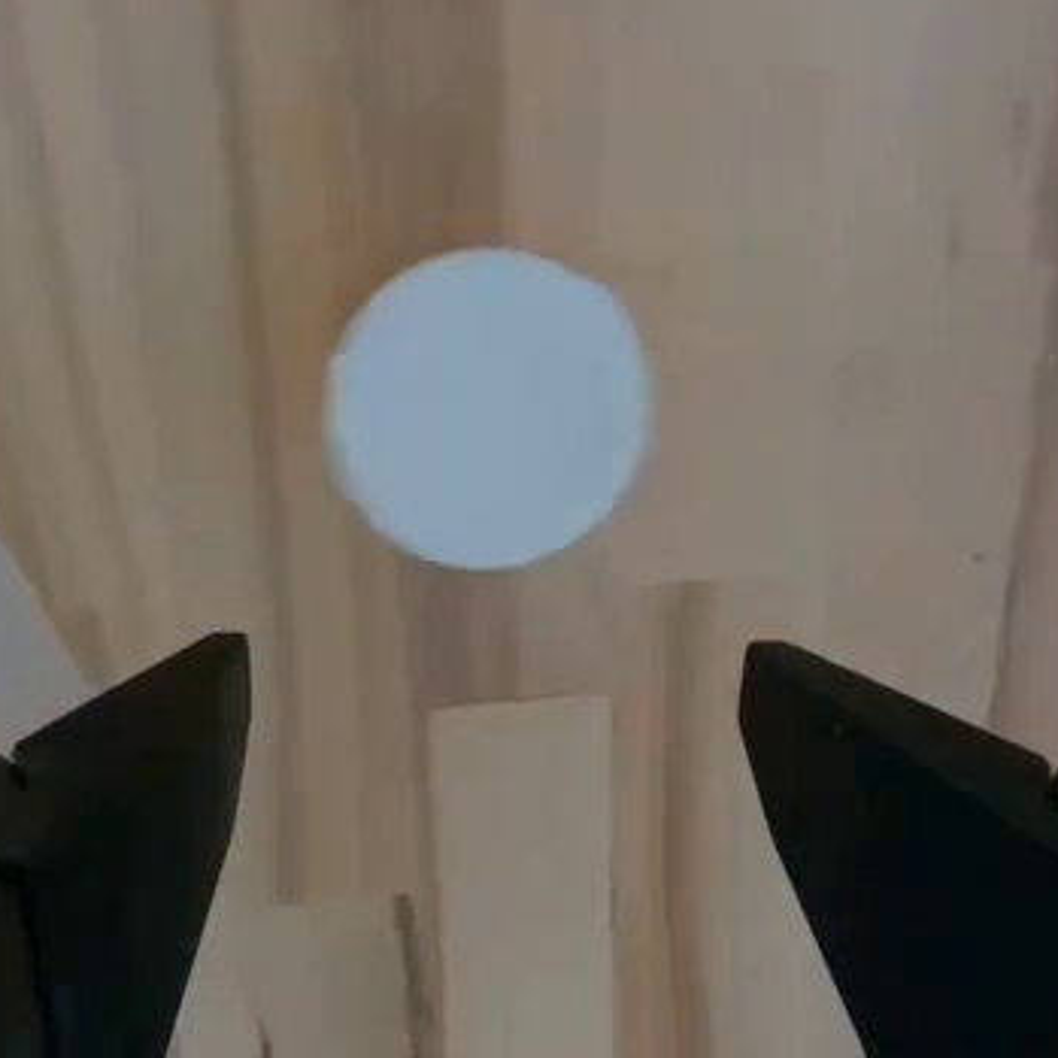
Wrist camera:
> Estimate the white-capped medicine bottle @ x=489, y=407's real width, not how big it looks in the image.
~4.7 centimeters
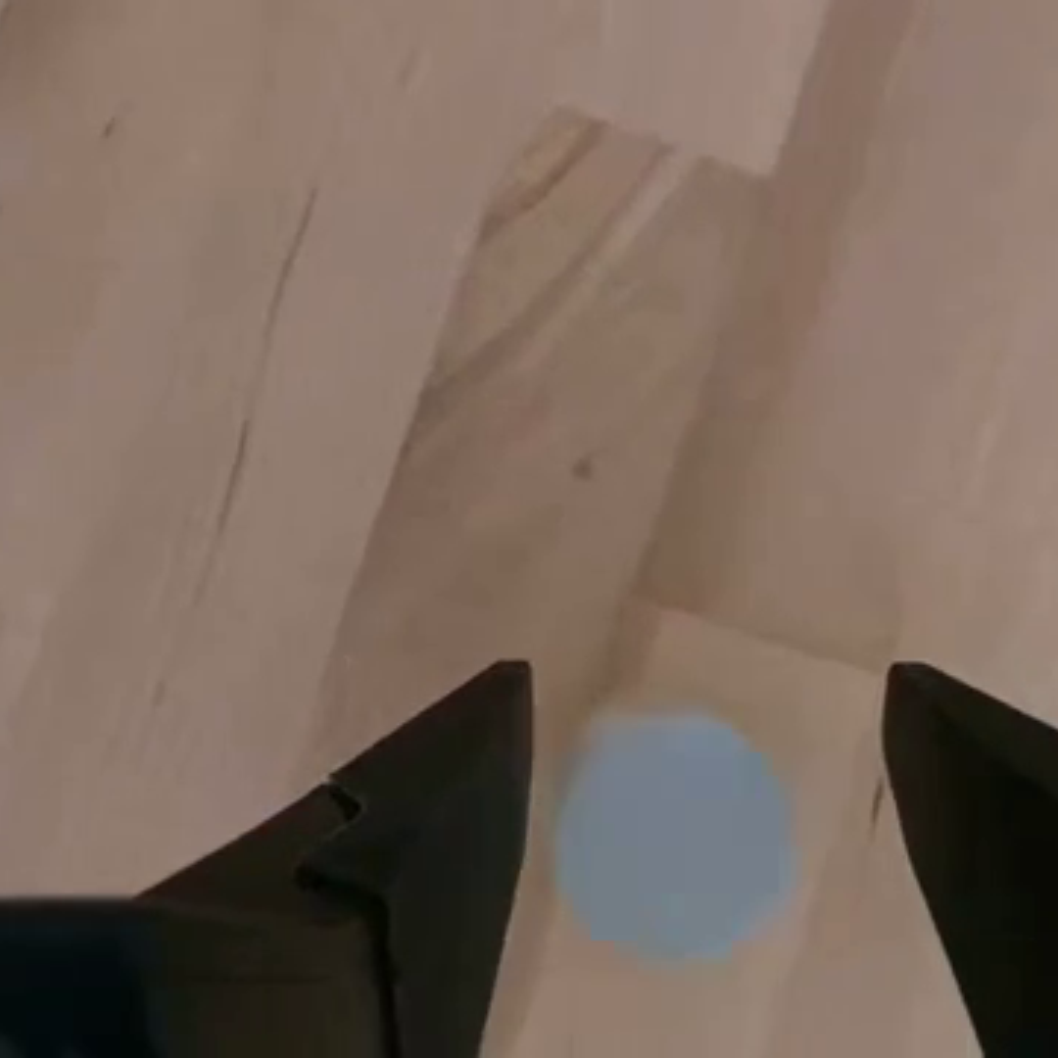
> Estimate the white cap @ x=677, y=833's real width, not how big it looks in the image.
~3.8 centimeters
